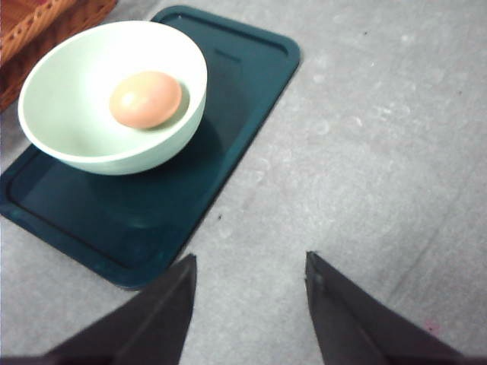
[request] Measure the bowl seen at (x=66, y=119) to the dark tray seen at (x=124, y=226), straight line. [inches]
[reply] 3.7 inches
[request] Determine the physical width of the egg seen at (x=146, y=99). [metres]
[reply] 0.056 metres
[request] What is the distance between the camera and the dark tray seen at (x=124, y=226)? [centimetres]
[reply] 25.7 centimetres
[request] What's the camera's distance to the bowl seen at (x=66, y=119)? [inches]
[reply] 10.6 inches
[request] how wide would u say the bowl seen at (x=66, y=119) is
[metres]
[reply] 0.129 metres
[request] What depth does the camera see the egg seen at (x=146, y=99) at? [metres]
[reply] 0.266 metres
